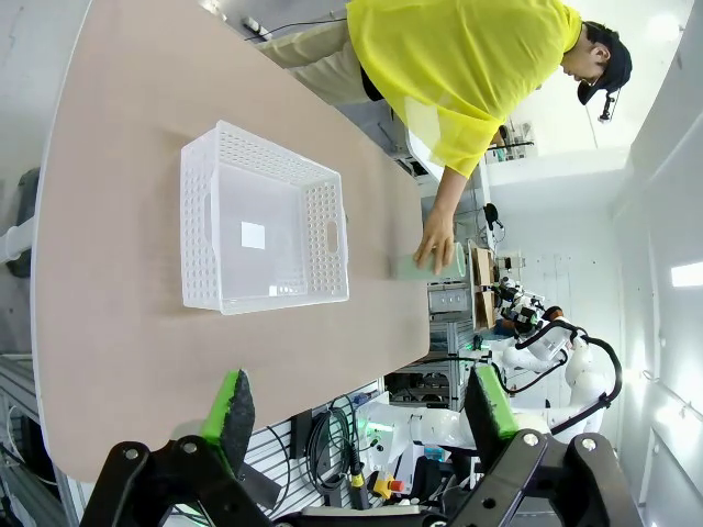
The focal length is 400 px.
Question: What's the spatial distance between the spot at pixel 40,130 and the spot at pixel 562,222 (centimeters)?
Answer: ~491 centimeters

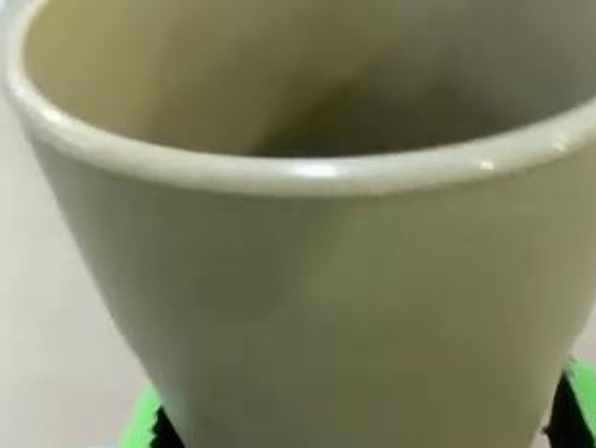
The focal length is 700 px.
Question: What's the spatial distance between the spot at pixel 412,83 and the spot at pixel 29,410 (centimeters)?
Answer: ~19 centimeters

